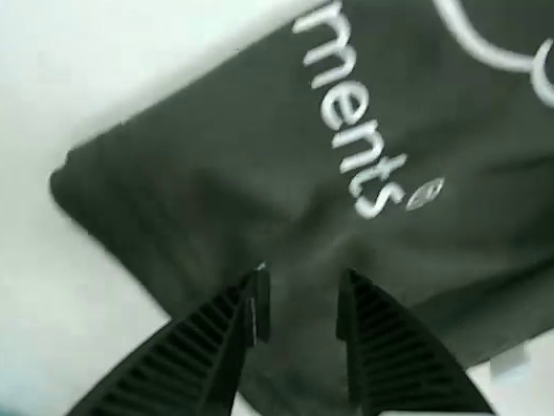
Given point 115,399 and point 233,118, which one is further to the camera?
point 233,118

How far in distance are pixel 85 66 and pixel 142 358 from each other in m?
0.09

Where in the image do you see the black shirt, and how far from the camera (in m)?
(269, 176), 0.148 m

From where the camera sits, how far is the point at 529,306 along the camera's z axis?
0.549 feet

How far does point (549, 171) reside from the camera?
0.15 meters

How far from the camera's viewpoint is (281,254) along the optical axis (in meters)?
0.16

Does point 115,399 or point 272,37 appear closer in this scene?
point 115,399

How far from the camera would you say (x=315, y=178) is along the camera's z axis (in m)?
0.15

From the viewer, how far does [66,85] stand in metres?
0.14

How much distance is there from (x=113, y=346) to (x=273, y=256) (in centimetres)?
7.7

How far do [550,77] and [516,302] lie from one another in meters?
0.08

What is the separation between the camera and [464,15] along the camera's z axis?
5.19 inches

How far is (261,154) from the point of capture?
0.14 metres

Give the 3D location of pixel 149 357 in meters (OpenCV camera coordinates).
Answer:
(-0.025, 0.030, 0.094)

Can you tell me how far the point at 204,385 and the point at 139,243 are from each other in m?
0.08

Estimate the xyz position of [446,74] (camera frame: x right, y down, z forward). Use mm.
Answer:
(50, -39, 139)

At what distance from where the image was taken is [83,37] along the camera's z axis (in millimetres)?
136
